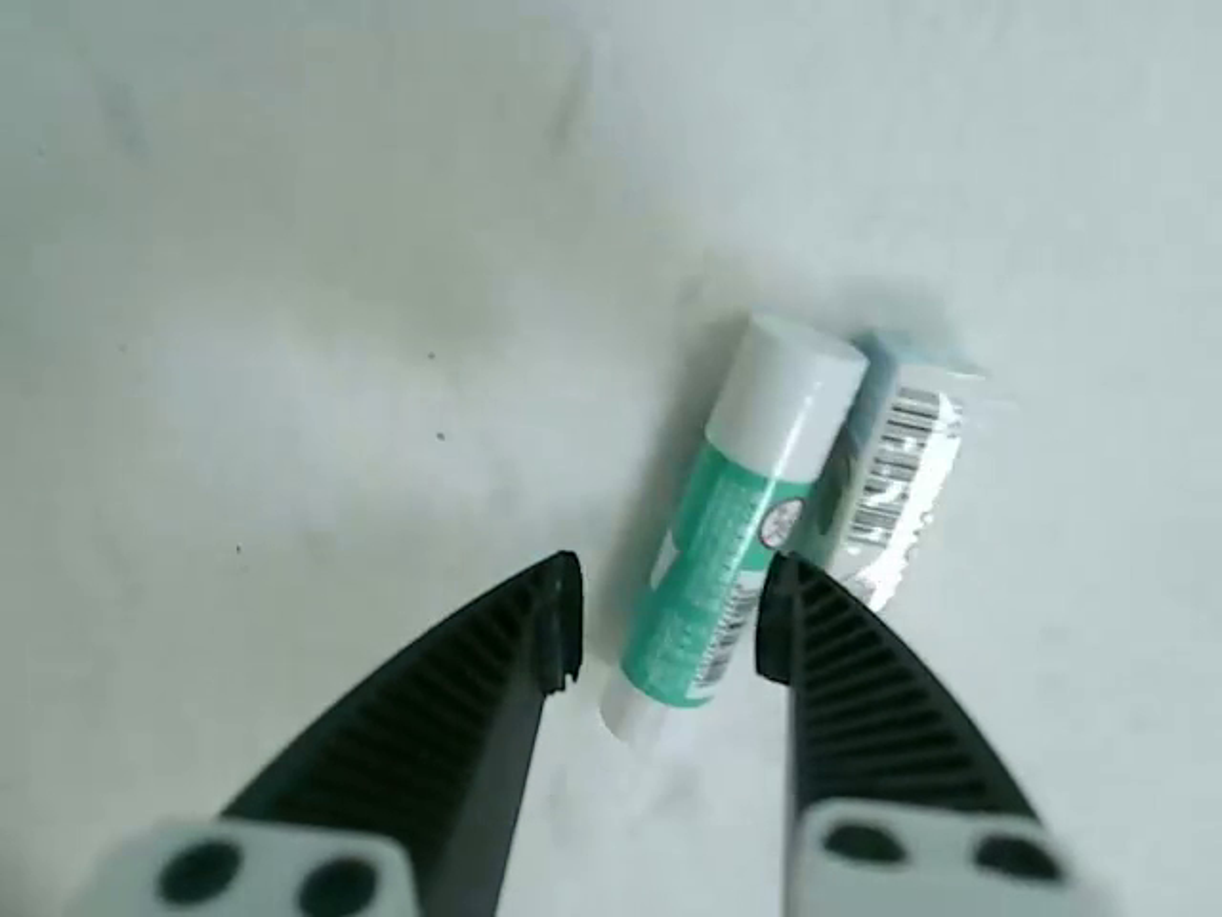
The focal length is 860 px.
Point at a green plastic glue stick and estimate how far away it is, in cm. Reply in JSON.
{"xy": [795, 377], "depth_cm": 14.1}
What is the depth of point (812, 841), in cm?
7.6
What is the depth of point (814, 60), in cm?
14.0
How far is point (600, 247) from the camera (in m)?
0.15
